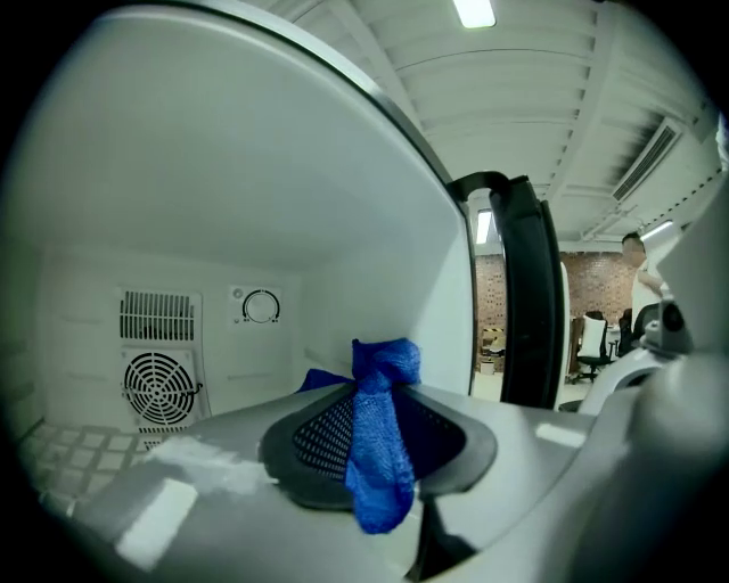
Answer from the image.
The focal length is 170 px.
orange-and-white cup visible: No
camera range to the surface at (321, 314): 184 millimeters
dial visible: Yes
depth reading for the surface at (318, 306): 191 millimeters
